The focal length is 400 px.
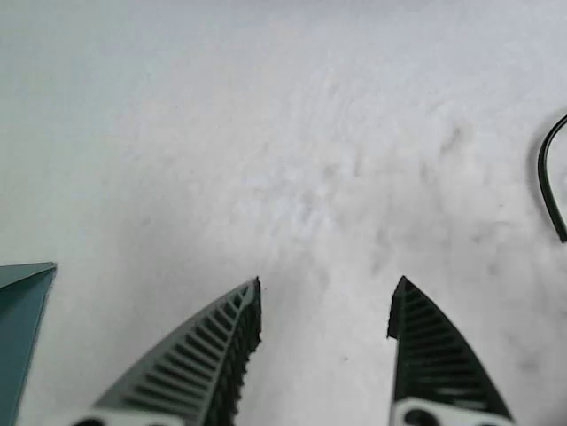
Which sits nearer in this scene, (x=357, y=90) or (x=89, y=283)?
(x=89, y=283)

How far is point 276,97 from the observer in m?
0.254

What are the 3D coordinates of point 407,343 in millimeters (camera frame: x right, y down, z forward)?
(30, 31, 98)

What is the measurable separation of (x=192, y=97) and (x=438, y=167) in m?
0.162

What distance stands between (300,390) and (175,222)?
0.112 metres

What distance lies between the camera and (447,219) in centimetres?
19.9

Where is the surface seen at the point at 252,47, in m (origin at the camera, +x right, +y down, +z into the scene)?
(-0.021, -0.115, 0.278)

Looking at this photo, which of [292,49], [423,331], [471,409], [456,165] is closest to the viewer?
[471,409]

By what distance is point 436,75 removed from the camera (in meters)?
0.239

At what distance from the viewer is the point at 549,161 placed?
0.203 metres

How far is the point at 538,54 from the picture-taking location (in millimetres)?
233

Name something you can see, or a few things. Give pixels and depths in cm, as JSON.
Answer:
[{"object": "black lead", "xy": [544, 177], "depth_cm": 19.7}]

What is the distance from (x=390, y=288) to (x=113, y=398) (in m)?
0.137

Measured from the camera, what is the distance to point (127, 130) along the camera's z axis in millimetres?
265

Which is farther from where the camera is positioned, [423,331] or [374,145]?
[374,145]

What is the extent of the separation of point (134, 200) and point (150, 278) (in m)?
0.052

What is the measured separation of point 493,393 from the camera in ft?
0.265

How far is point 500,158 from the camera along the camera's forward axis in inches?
8.19
